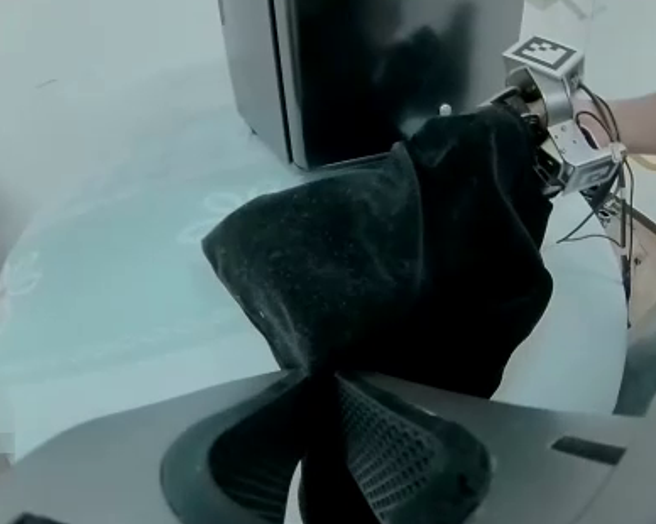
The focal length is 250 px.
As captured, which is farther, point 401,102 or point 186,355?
point 401,102

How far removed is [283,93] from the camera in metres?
0.224

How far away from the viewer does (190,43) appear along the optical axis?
0.504m

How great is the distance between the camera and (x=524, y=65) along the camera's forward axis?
0.561ft

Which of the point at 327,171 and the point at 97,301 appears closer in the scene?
the point at 97,301

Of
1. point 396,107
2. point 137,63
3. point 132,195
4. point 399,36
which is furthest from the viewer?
point 137,63

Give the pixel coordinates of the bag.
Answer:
(388,264)

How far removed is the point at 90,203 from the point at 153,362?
0.324 meters

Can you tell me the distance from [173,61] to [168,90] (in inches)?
3.32

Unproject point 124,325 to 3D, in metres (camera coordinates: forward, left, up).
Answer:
(0.185, 0.178, -0.059)

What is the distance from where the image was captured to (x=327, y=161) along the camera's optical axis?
0.924 ft

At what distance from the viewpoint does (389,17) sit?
0.622 ft

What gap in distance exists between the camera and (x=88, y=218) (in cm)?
28.3

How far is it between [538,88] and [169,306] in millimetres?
397

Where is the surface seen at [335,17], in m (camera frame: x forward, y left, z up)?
(0.174, -0.009, 0.224)

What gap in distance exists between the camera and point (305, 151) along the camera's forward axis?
263 mm

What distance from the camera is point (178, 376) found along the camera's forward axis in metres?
0.179

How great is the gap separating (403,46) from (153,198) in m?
0.373
